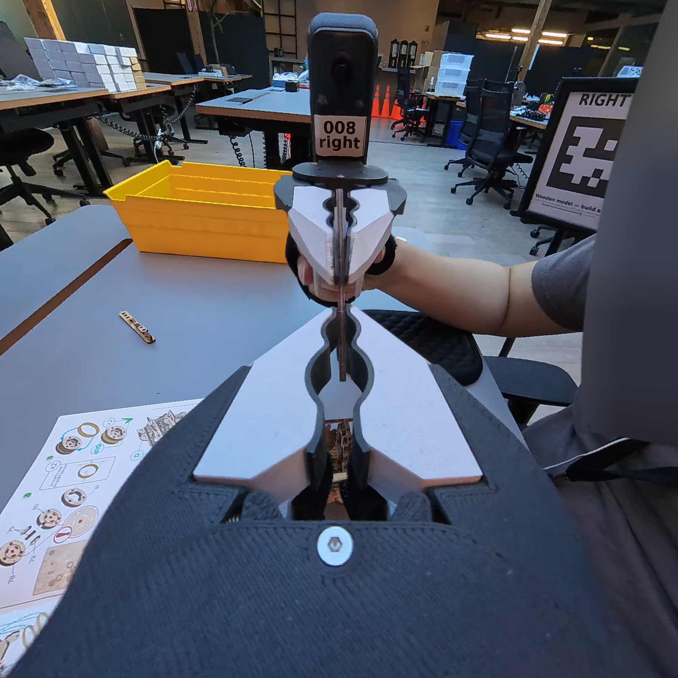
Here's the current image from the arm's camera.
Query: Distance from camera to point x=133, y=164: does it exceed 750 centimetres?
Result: nope
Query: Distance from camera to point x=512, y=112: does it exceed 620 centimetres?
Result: nope
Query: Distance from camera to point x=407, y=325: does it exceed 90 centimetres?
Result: nope
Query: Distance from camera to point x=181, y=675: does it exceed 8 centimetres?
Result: nope
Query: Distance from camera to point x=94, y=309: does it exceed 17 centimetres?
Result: yep
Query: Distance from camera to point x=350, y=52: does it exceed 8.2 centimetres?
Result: yep
